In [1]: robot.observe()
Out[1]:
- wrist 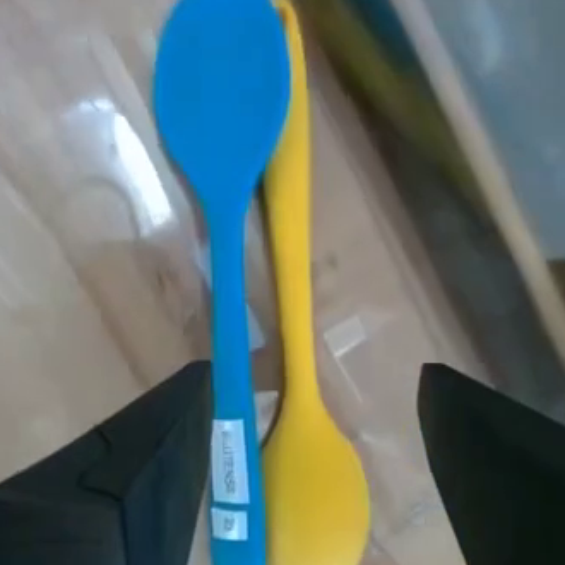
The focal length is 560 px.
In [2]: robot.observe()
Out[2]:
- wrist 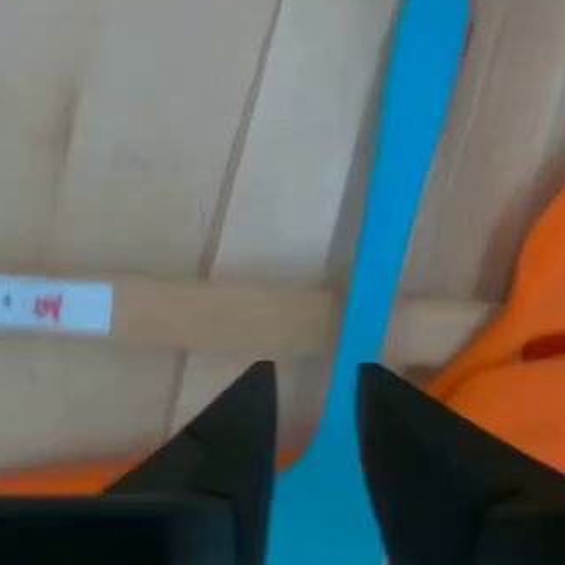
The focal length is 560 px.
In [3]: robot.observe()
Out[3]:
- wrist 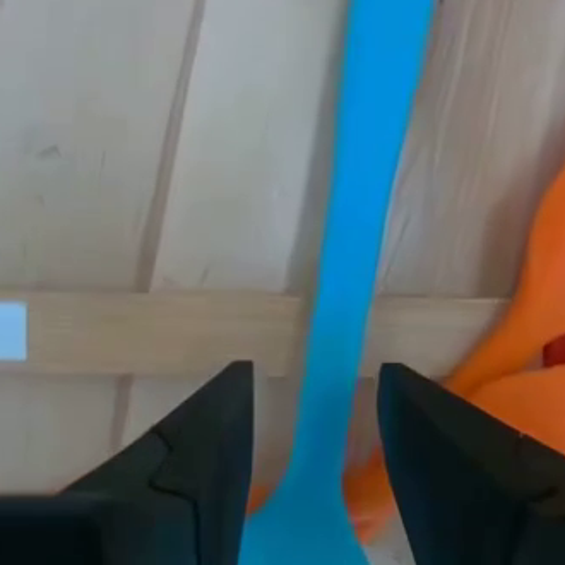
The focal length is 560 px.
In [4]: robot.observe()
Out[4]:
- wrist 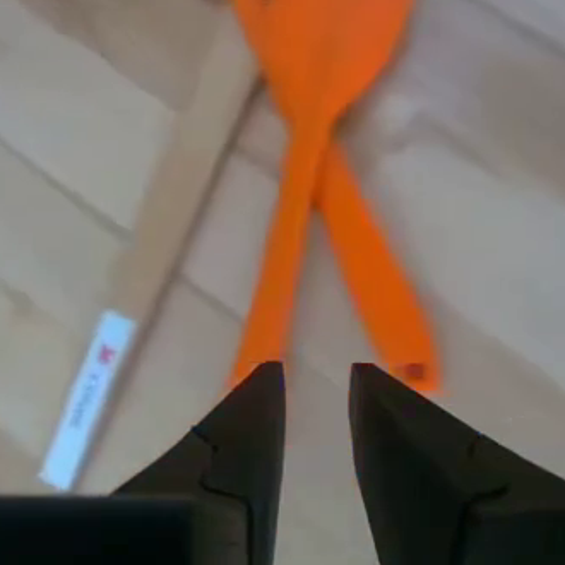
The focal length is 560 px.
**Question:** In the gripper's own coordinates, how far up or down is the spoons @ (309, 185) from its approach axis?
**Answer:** 2.6 cm up

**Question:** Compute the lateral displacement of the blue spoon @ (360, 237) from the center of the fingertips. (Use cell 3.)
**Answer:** 1.0 cm to the right

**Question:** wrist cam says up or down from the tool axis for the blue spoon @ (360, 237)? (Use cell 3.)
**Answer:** up

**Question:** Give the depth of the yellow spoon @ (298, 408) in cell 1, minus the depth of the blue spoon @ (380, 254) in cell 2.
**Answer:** 3.3 cm

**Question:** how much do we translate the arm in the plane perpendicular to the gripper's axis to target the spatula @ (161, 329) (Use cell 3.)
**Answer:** 3.4 cm to the left, 0.4 cm up

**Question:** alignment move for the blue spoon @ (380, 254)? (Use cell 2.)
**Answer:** 2.0 cm to the right, 1.2 cm up

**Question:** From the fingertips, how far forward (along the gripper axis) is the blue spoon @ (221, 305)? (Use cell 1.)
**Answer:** approx. 6.5 cm

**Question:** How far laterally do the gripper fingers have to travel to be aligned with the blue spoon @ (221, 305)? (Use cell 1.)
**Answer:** 2.5 cm to the left

